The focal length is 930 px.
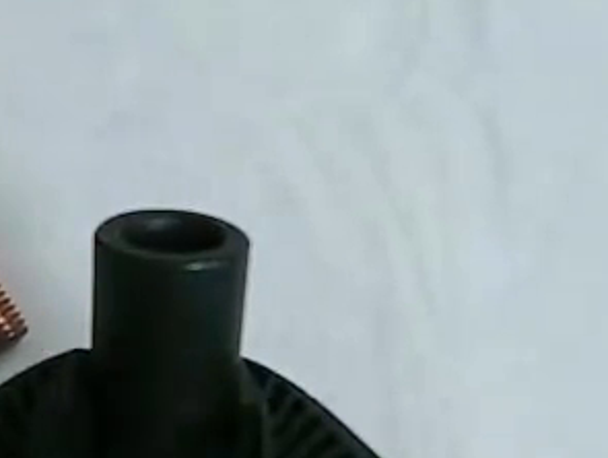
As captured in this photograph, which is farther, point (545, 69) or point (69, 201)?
point (545, 69)

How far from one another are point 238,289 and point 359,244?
0.07 m

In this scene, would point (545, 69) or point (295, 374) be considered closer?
point (295, 374)

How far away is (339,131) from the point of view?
0.608 feet

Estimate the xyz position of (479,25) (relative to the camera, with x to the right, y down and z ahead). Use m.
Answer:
(0.035, -0.041, 0.197)

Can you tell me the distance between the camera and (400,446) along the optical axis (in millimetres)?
172

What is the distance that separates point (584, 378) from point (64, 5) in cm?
12.3

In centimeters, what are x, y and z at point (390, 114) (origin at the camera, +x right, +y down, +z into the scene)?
(1.7, -2.3, 18.8)

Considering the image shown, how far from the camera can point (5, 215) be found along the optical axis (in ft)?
0.55

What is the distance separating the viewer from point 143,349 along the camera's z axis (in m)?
0.12

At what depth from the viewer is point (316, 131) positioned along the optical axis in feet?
0.60

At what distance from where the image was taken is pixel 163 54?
0.18 m

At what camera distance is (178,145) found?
7.02 inches

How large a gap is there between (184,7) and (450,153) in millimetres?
60

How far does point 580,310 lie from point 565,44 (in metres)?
0.06

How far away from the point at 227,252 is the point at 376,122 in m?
0.08

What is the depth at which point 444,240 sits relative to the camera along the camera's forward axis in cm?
18.4

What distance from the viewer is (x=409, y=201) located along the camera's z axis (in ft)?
0.60

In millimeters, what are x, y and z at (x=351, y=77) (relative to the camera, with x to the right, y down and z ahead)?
(9, -30, 189)

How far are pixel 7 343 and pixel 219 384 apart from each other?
56 millimetres
